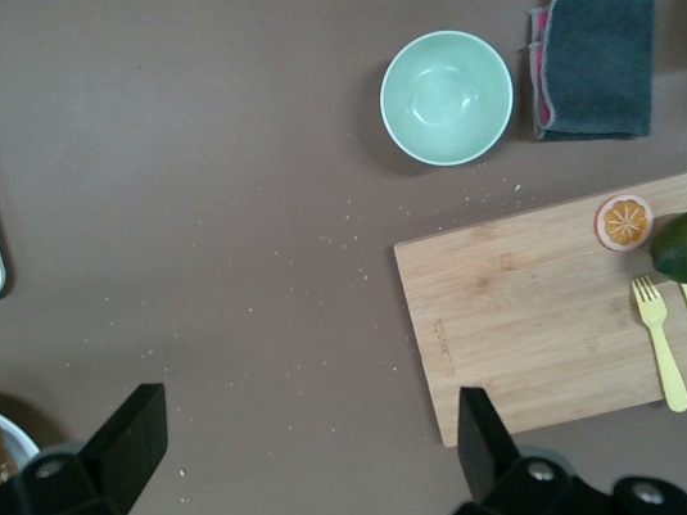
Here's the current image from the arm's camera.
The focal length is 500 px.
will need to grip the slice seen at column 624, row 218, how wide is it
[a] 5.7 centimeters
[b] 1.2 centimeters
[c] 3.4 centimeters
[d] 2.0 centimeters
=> [a]
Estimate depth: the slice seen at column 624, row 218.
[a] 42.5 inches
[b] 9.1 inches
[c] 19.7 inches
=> [c]
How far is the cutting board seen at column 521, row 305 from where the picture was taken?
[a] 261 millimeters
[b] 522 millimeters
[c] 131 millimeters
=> [b]
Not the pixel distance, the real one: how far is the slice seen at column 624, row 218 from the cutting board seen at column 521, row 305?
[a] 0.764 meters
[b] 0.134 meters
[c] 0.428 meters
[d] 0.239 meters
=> [b]
